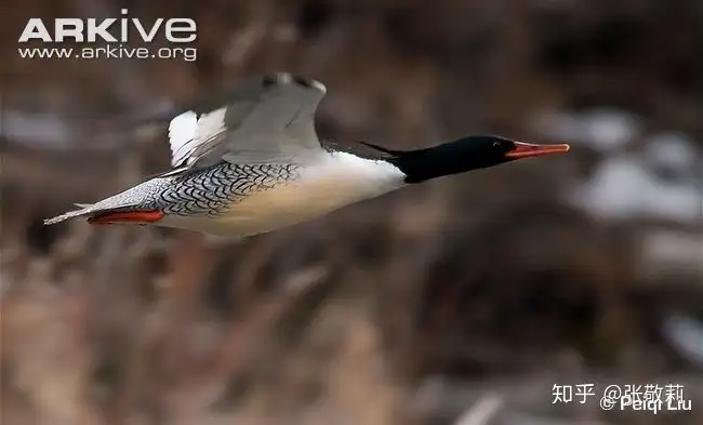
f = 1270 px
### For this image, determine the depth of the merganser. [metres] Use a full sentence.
The image puts the merganser at a depth of 1.37 m.

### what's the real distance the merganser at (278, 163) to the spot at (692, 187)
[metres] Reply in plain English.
Straight-line distance, the merganser at (278, 163) to the spot at (692, 187): 0.53 m.

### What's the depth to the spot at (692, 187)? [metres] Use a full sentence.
In this image, the depth of the spot at (692, 187) is roughly 1.55 m.

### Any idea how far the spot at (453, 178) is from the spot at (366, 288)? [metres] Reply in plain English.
Straight-line distance, the spot at (453, 178) to the spot at (366, 288): 0.17 m.

